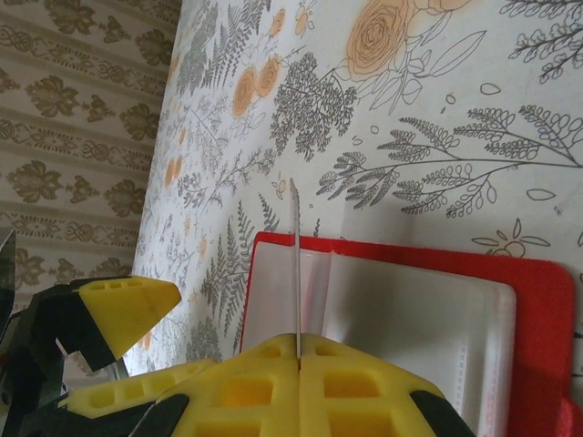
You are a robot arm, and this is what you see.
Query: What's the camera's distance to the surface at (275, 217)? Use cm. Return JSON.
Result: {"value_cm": 20.5}
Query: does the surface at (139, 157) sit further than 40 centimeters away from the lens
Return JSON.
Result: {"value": true}
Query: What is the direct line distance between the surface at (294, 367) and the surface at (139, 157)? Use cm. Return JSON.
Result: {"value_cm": 65.3}
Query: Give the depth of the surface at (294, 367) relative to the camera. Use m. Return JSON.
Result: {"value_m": 0.073}
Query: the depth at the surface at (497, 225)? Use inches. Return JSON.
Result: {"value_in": 3.9}
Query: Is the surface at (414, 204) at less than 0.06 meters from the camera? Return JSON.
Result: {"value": false}
